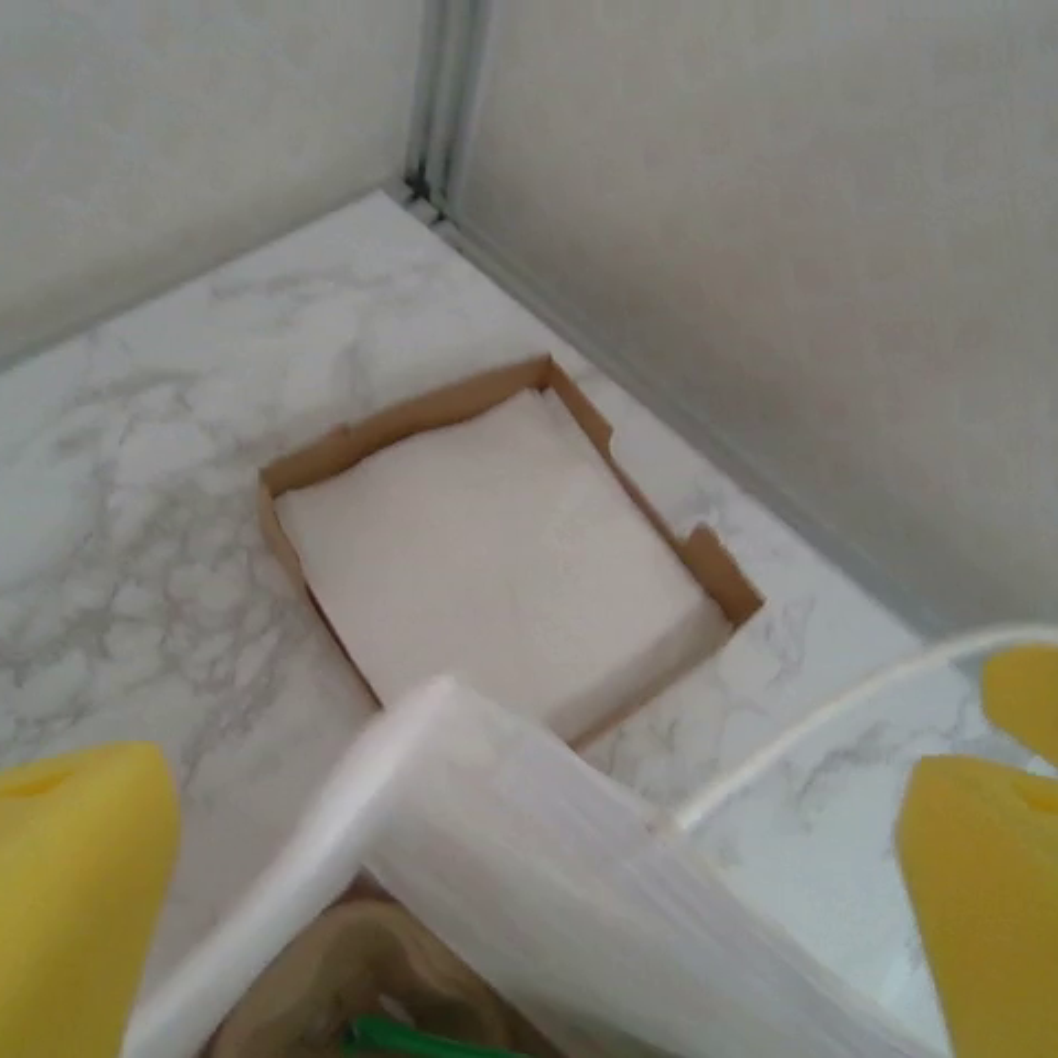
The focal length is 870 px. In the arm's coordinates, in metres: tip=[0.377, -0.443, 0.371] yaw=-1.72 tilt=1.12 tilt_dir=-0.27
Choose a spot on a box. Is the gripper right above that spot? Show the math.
Box: pixel (457, 402)
Going straight down, the gripper lands at: (348, 1017)
Offset right in the image ≈ 0.020 m
Offset up in the image ≈ 0.327 m
Image right, in the arm's axes = (cos(yaw), sin(yaw)) = (cos(-1.72), sin(-1.72)) = (-0.149, -0.989)
Image up, in the arm's axes = (-sin(yaw), cos(yaw)) = (0.989, -0.149)
Move = offset right * image right + offset up * image up = 0.020 * (-0.149, -0.989) + 0.327 * (0.989, -0.149) = (0.320, -0.069) m
Target = tip + move = (0.377, -0.443) + (0.320, -0.069) = (0.697, -0.512) m
Length of the move = sqrt(0.320^2 + (-0.069)^2) = 0.327 m
Lined up (within 0.02 m)? 0.327 >= 0.02, so no
